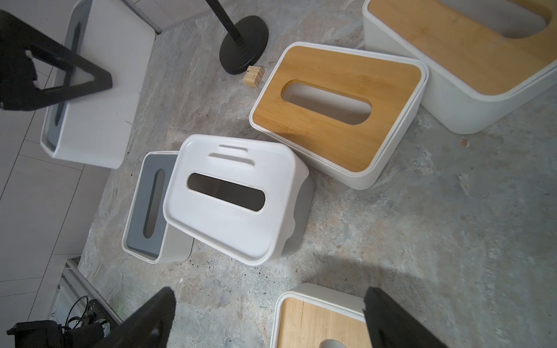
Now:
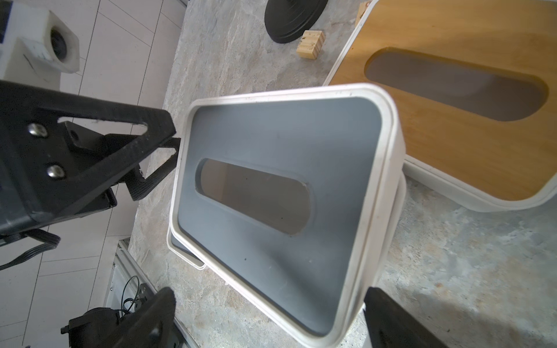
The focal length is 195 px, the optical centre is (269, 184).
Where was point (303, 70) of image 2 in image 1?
[248, 95]
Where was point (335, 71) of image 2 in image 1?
[263, 93]
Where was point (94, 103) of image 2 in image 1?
moved
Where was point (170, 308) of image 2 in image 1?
on the gripper
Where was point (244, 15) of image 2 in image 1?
[205, 50]
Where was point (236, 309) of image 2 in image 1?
[189, 303]
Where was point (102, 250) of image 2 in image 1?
[46, 270]
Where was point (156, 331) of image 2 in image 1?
on the gripper
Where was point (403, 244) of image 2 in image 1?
[317, 220]
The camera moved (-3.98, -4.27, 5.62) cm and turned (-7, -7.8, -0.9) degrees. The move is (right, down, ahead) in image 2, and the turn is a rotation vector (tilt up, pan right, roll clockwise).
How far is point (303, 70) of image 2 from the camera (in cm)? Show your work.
Match in image 1: (248, 95)
Lens distortion: small, but non-square pixels can throw off triangulation
Depth ≈ 30.2 cm
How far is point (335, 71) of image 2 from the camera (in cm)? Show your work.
Match in image 1: (263, 93)
Lens distortion: small, but non-square pixels can throw off triangulation
Depth ≈ 20.7 cm
